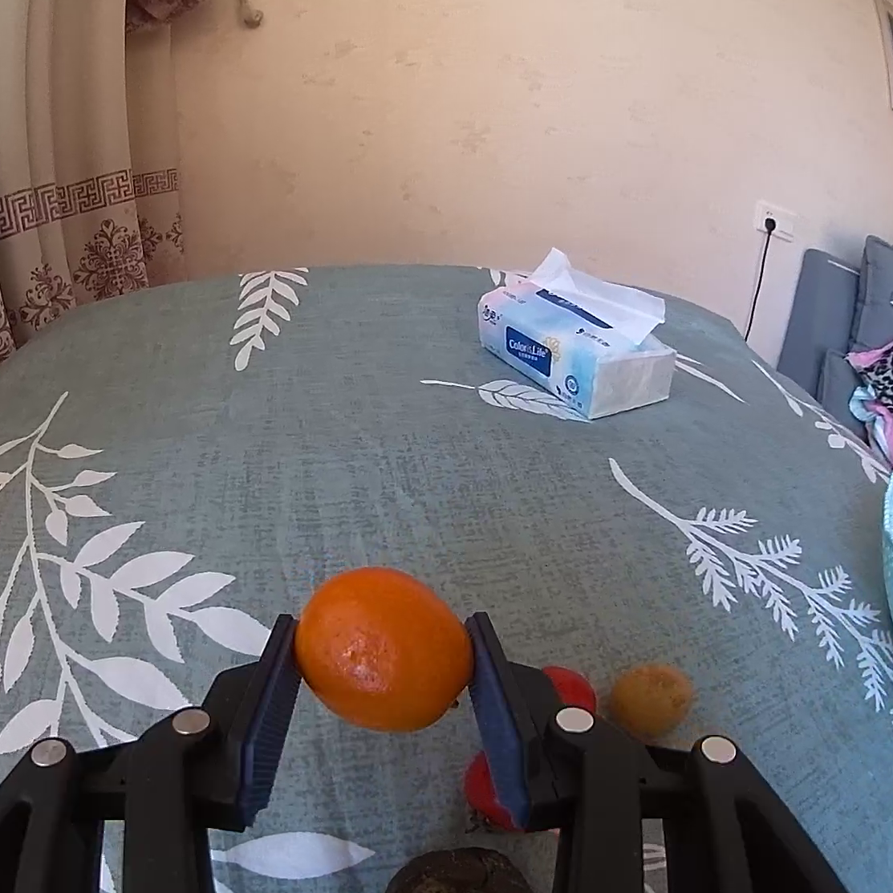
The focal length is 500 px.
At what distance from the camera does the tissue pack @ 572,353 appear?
I'd estimate 27.7 cm.
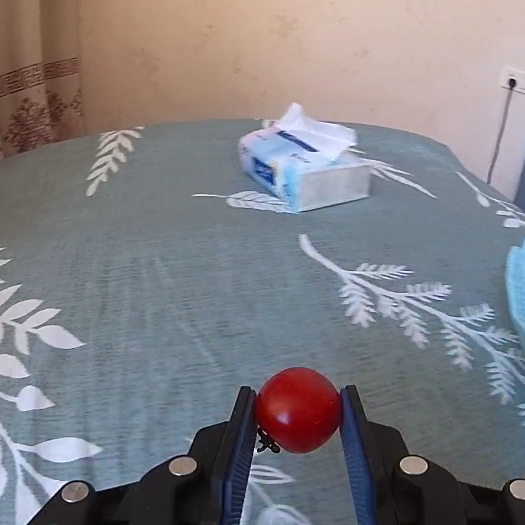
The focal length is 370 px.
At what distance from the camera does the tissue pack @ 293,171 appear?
I'd estimate 31.5 cm.
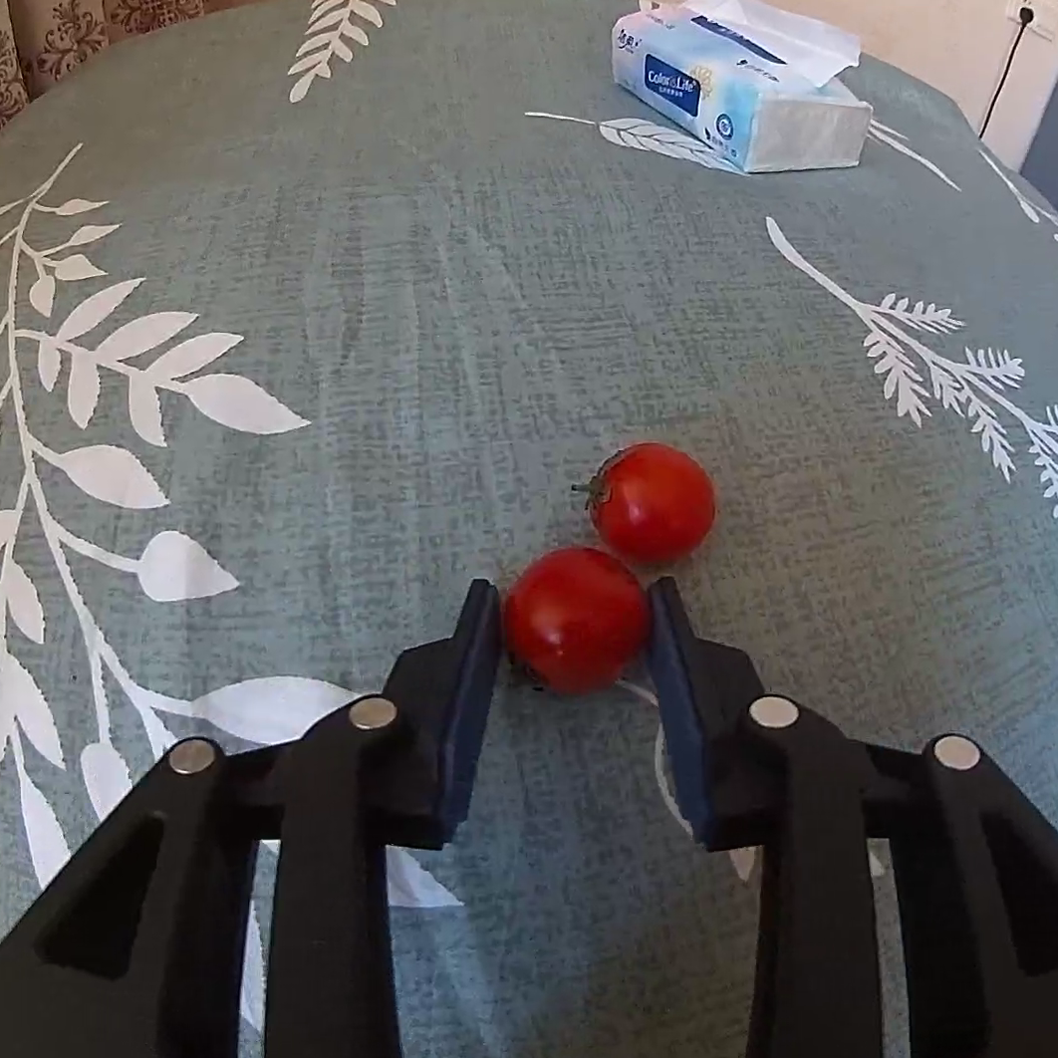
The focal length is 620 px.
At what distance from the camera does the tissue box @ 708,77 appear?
I'd estimate 24.9 cm.
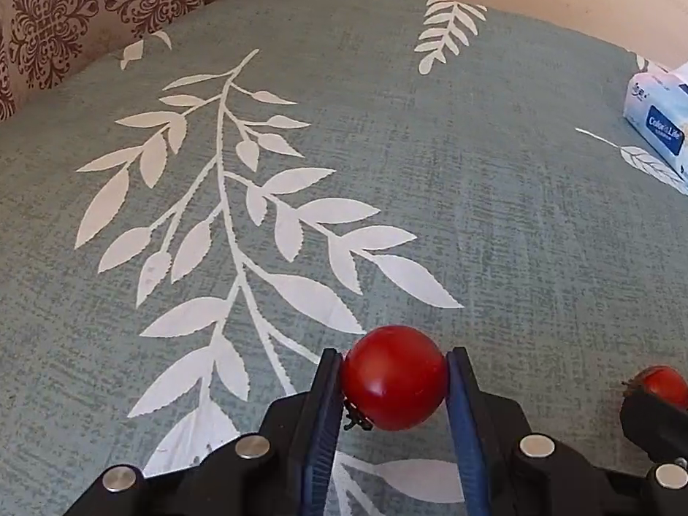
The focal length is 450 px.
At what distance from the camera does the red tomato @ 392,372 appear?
I'd estimate 10.7 cm.
